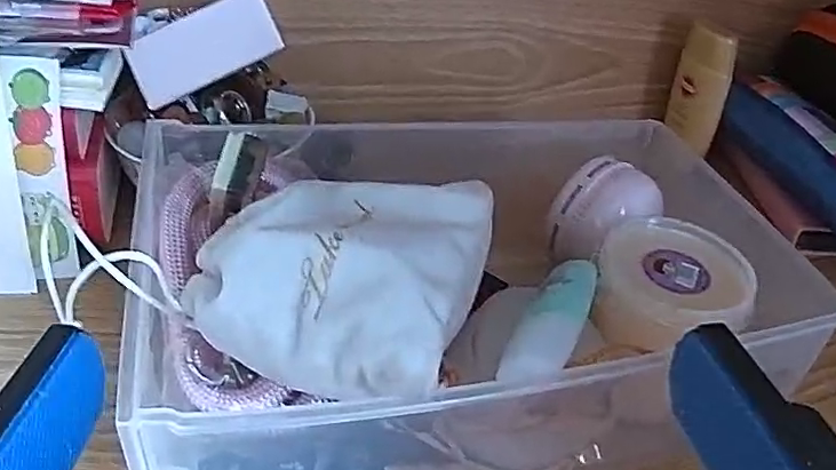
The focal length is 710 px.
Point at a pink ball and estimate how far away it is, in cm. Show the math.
Pixel: (603, 192)
Endpoints: (548, 235), (646, 174)
Apparent size = sqrt((646 - 548)**2 + (235 - 174)**2) = 115 px
Actual size ~ 5.6 cm
Depth = focal length * actual size / apparent size = 710 * 5.6 / 115 = 34.6 cm
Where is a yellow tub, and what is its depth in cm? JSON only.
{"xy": [667, 279], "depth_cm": 25.1}
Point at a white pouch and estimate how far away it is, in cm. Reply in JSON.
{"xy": [342, 279], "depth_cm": 19.9}
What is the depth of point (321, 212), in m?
0.217
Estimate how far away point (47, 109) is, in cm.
27.9
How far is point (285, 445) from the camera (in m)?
0.176
